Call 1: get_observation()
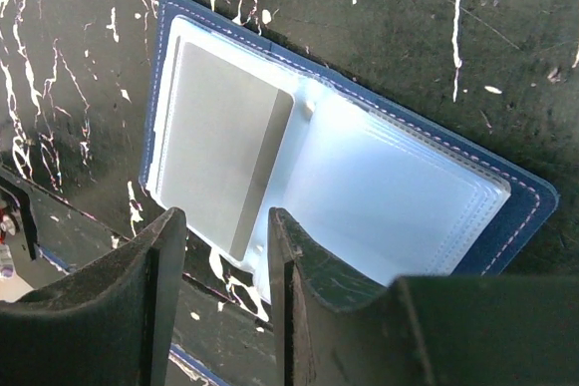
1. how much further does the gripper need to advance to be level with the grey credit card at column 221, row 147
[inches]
1.5 in
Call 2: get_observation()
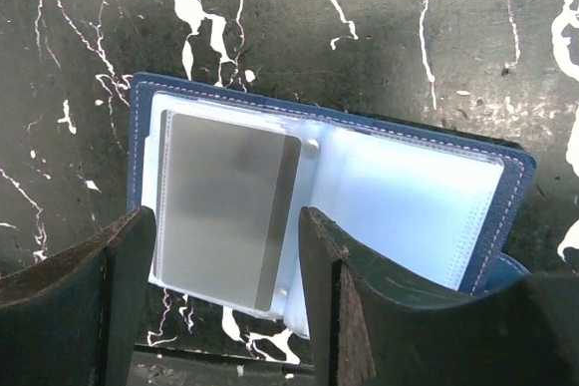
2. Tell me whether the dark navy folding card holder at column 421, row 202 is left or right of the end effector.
right
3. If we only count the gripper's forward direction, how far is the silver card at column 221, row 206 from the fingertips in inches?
0.9 in
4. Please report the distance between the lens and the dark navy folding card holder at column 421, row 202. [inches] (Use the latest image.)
6.3 in
